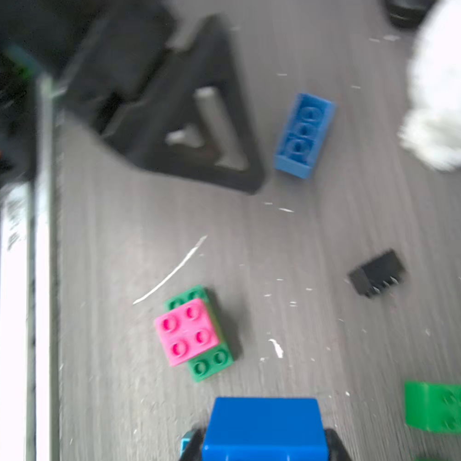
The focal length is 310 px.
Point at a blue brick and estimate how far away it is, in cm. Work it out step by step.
Location: (312, 111)
Opposite edges: (289, 173), (318, 97)
Size in the image = √((318 − 289)² + (173 − 97)²) = 81 px
Actual size ≈ 7.1 cm
Depth = focal length × actual size / size in the image = 310 × 7.1 / 81 = 27.2 cm
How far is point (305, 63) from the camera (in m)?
0.31
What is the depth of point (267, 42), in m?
0.31
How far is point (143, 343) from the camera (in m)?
0.26
